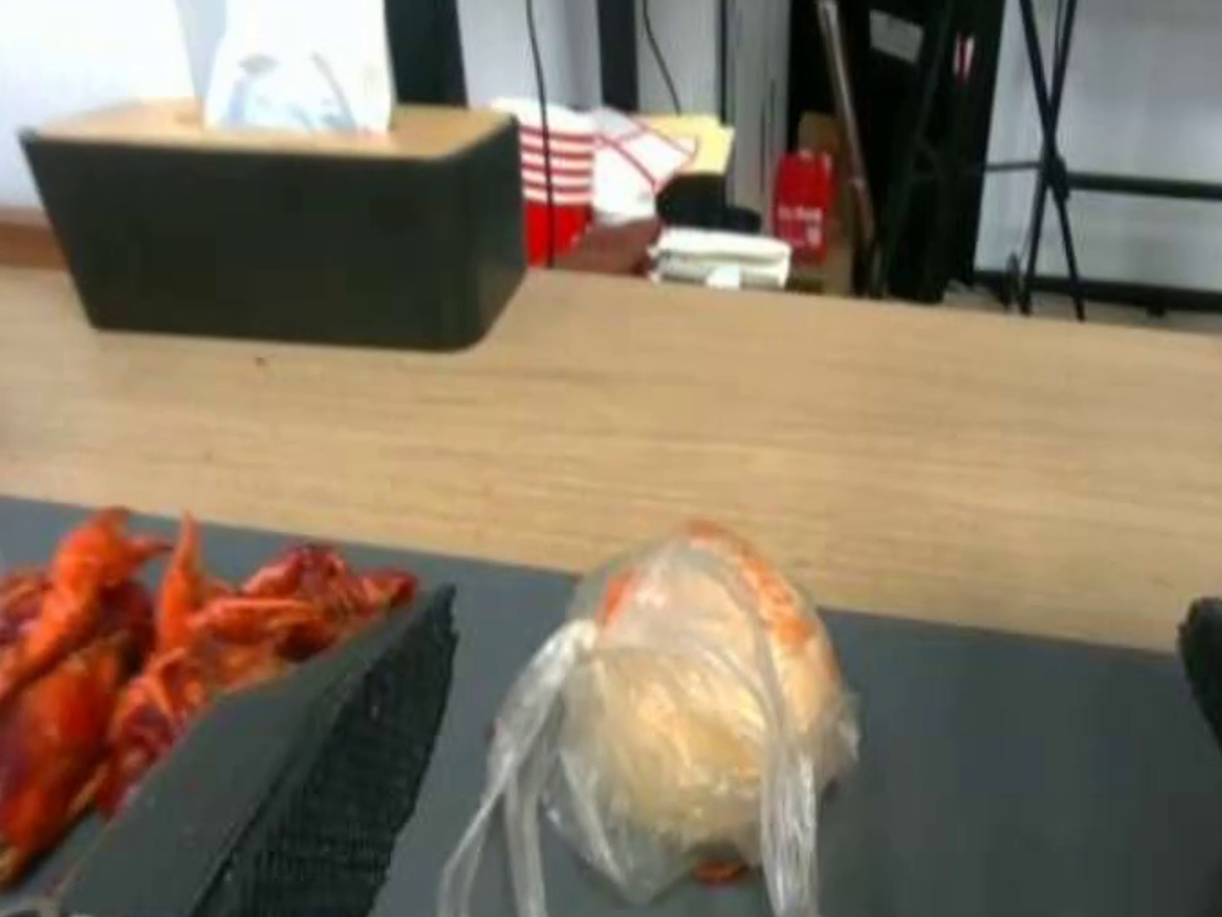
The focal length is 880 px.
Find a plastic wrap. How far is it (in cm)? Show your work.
Position in the image: (676, 727)
Endpoints: (440, 903), (846, 696)
Size in pixels = sqrt((846 - 440)^2 + (903 - 696)^2) = 456 px
True size: about 11.8 cm
Distance from the camera = focal length * true size / size in pixels = 880 * 11.8 / 456 = 22.8 cm
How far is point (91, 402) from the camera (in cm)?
42.3
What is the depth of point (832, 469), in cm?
39.3
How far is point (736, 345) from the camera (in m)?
0.479
